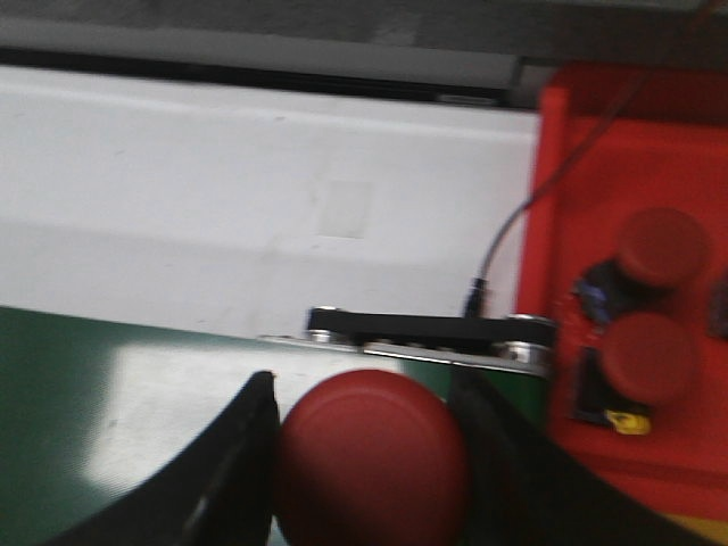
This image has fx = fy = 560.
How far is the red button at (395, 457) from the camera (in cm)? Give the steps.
Physical size ≈ 3.1 cm
Endpoints: (278, 457), (465, 457)
Size in the image = 465 - 278 = 187 px
Distance = focal length * physical size / size in the image = 560 * 3.1 / 187 = 9.3 cm
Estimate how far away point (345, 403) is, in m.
0.097
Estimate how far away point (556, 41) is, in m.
0.305
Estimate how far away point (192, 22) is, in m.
0.349
